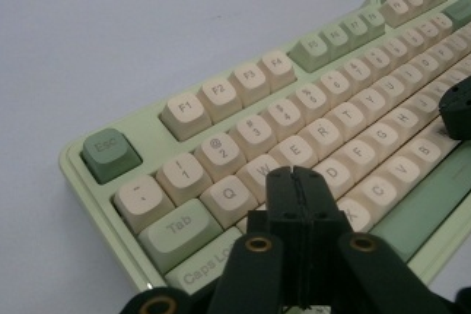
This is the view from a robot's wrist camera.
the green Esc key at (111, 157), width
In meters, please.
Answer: That'd be about 0.018 m.
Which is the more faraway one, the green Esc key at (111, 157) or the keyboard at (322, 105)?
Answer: I think the keyboard.
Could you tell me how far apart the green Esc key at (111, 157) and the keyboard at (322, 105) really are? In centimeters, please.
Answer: My estimate is 10.2 cm.
